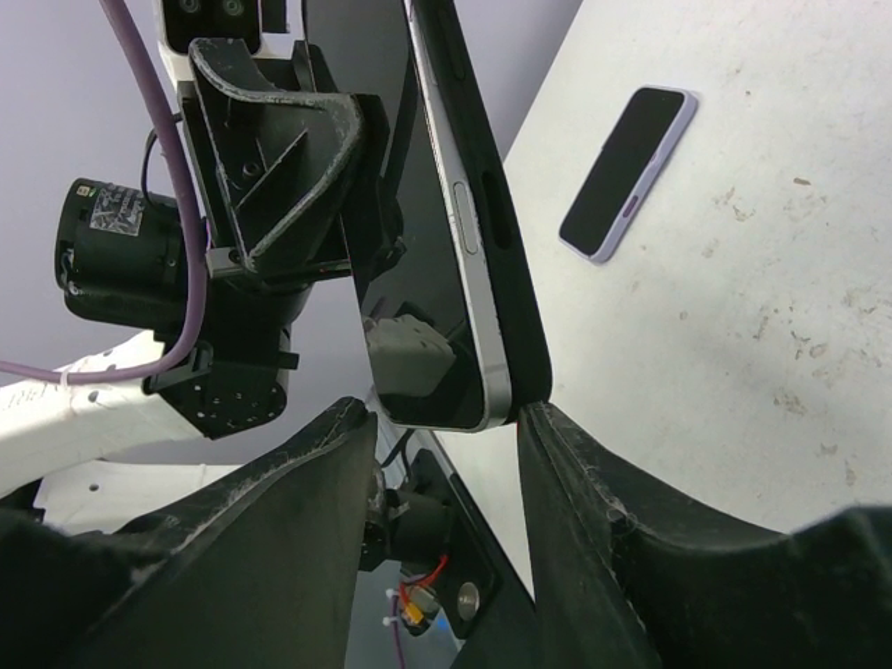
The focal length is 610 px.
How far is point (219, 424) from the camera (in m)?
0.363
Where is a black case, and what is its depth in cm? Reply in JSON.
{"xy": [527, 354], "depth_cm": 14.4}
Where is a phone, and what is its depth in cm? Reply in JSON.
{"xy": [658, 112], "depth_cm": 49.3}
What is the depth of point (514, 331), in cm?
14.4
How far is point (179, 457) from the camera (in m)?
0.776
